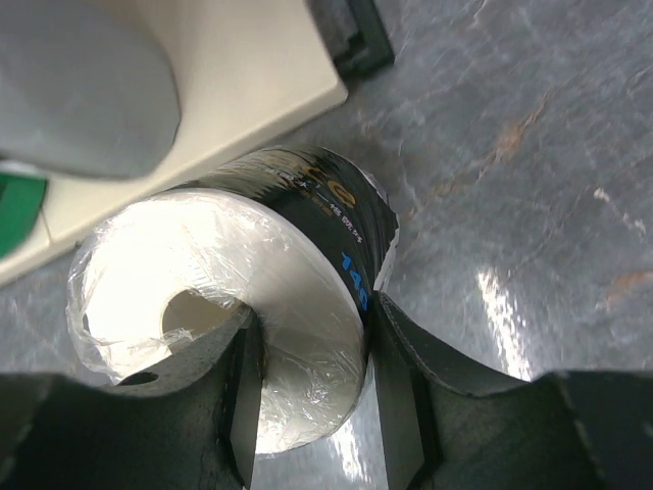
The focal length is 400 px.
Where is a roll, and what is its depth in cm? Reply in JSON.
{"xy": [202, 240], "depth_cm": 11.9}
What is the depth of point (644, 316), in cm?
21.0
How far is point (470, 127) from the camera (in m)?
0.233
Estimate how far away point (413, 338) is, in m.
0.097
